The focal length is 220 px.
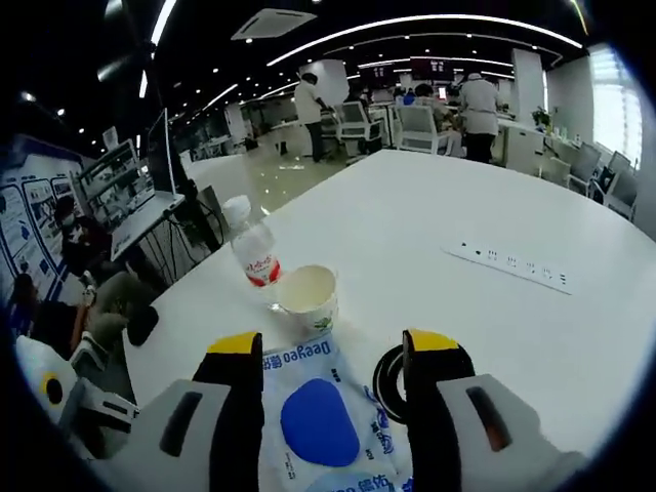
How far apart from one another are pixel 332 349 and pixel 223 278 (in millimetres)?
276

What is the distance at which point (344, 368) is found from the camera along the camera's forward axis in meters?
0.215

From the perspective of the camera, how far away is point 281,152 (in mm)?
4705

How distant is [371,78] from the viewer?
262.9 centimetres

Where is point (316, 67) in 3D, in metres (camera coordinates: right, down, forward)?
(-0.394, -4.625, 4.318)

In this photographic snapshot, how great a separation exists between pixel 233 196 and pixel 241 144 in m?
4.402

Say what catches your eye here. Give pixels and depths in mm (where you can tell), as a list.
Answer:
- bench (410,220): 440 mm
- wipes pack (320,420): 167 mm
- cable coil (392,380)
- bottle (255,255): 246 mm

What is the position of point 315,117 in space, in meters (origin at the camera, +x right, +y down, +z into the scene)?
(-0.254, -1.992, 3.028)

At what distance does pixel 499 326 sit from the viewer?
21.0 centimetres

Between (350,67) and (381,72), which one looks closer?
(381,72)

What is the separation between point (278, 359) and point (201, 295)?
9.32 inches

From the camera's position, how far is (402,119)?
199.8cm

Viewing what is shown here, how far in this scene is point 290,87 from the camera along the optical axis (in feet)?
15.584

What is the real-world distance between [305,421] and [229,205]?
24.9cm

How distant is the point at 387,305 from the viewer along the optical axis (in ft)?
0.941

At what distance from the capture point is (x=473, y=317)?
23.5 cm

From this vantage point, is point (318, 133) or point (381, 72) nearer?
point (381, 72)

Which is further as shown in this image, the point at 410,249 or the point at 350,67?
the point at 350,67
